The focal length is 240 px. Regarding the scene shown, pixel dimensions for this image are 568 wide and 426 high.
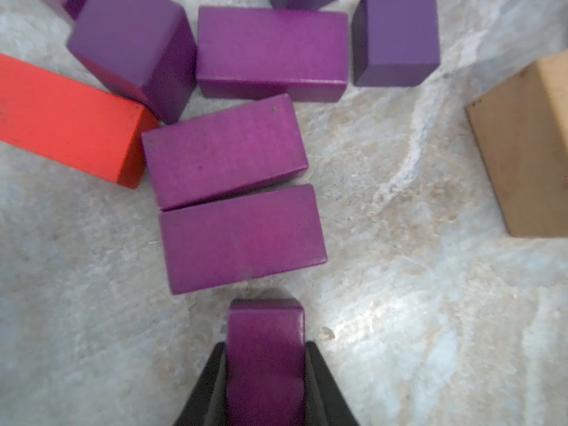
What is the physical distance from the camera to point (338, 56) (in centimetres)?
9.6

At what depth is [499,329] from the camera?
110 millimetres

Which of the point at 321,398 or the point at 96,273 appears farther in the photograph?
the point at 96,273

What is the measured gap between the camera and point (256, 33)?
0.307 ft

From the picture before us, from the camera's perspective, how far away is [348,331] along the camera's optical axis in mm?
103

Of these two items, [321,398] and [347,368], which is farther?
[347,368]

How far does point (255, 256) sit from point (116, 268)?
0.197ft

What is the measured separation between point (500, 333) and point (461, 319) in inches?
0.70

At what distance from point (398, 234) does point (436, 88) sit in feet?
0.212

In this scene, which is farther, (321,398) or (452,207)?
(452,207)

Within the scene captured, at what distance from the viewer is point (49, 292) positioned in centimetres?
9.1

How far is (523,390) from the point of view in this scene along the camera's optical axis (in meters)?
0.109

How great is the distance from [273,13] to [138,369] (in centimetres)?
14.5

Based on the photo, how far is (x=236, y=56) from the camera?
9.2cm

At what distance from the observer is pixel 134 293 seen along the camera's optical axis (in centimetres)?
9.4

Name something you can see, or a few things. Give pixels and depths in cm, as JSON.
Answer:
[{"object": "red block", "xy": [54, 118], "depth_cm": 8.2}, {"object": "tan bar", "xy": [538, 147], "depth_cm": 9.4}, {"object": "purple brick", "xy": [264, 328], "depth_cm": 8.5}, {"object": "marble tabletop", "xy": [408, 294], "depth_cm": 10.7}]

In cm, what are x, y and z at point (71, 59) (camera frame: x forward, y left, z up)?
(9.9, 9.4, 6.4)

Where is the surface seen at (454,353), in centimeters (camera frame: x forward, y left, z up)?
(10.7, -7.2, -5.6)
